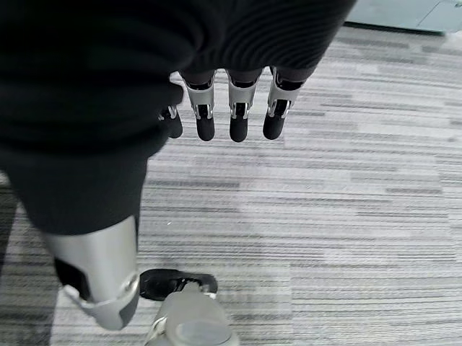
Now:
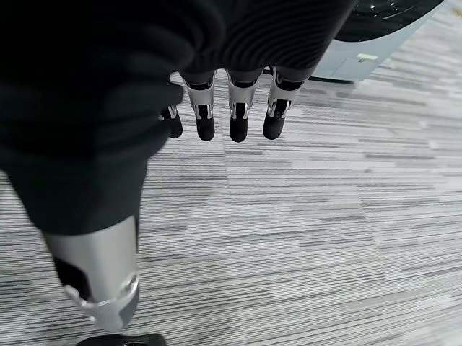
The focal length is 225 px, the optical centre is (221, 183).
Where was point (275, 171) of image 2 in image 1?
[338, 135]
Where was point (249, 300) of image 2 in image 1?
[297, 260]
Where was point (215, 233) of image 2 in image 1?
[267, 193]
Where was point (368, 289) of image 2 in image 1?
[433, 268]
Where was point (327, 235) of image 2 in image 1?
[392, 207]
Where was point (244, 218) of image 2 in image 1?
[298, 180]
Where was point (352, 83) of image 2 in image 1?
[443, 35]
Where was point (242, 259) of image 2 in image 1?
[294, 221]
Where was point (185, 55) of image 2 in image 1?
on the gripper
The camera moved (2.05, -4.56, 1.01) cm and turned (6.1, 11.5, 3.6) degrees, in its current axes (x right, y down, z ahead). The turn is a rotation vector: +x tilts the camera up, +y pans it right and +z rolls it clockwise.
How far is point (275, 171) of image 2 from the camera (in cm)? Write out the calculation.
Same point in image 1: (338, 135)
Lens distortion: small
Corrected for the turn = (338, 135) rotated by (-6.1, -11.5, -3.6) degrees = (282, 157)
Parallax in y = 157 - 171 = -14 px
Pixels from centre = 157 - 183 = -26 px
Depth = (focal length * move down - pixels from centre * move ahead) / parallax = (225 * (-4.56) - (-26) * 1.01) / (-14) = (-1026 - (-26.26)) / (-14) = -999.74 / (-14) = 71.4 cm
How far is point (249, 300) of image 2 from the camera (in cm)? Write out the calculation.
Same point in image 1: (297, 260)
Lens distortion: small
Corrected for the turn = (297, 260) rotated by (-6.1, -11.5, -3.6) degrees = (257, 280)
Parallax in y = 280 - 300 = -20 px
Pixels from centre = 280 - 183 = 97 px
Depth = (focal length * move down - pixels from centre * move ahead) / parallax = (225 * (-4.56) - 97 * 1.01) / (-20) = (-1026 - 97.97) / (-20) = -1123.97 / (-20) = 56.2 cm
